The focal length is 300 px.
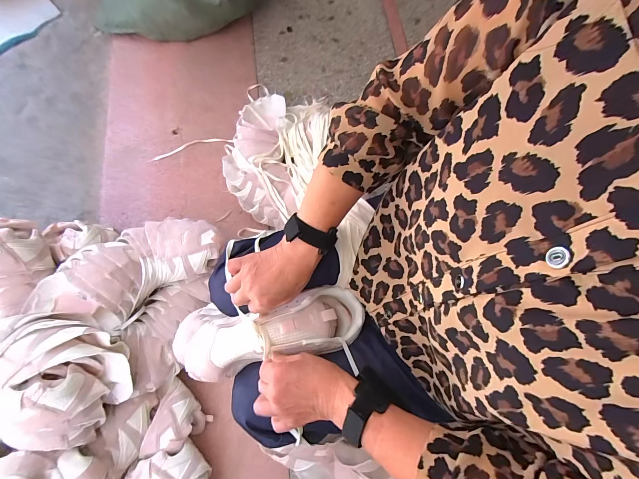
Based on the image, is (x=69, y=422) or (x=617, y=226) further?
(x=69, y=422)

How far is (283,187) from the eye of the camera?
81.8 centimetres

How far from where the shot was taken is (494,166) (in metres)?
0.197

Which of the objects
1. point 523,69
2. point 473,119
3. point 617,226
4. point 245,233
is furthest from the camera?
point 245,233

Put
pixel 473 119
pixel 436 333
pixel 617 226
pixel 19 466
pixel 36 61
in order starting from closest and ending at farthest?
1. pixel 617 226
2. pixel 473 119
3. pixel 436 333
4. pixel 19 466
5. pixel 36 61

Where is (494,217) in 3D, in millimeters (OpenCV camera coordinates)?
(116, -15, 199)

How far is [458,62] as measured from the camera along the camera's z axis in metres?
0.224

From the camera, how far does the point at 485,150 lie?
0.671ft

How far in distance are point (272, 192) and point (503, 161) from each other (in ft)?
2.190

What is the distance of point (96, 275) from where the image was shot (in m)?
0.643

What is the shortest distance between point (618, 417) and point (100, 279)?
2.603 ft

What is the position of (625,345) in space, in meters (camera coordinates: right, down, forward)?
(0.142, 0.049, 0.139)

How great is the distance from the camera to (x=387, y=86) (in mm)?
272

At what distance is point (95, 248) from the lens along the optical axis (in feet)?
2.204

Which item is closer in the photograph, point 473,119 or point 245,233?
point 473,119

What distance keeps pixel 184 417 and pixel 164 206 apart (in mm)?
596

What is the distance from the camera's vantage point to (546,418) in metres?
0.187

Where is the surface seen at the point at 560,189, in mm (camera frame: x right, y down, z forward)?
(133, -28, 166)

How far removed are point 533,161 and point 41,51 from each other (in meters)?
1.610

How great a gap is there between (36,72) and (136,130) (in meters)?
0.465

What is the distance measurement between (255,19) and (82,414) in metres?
1.334

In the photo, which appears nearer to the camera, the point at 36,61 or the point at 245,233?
the point at 245,233

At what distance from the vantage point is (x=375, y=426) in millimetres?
283
